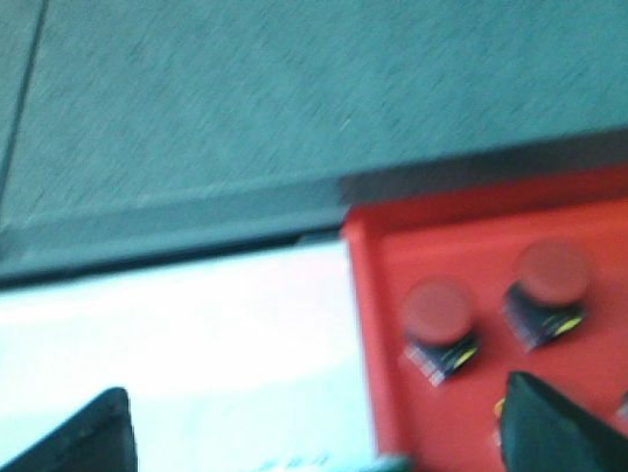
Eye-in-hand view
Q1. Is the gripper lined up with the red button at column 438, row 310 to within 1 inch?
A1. nope

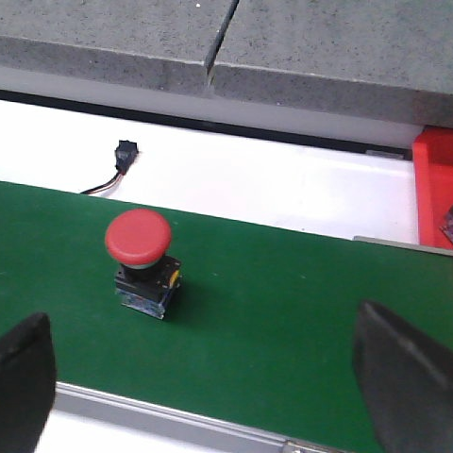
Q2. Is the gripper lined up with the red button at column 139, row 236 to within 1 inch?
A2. nope

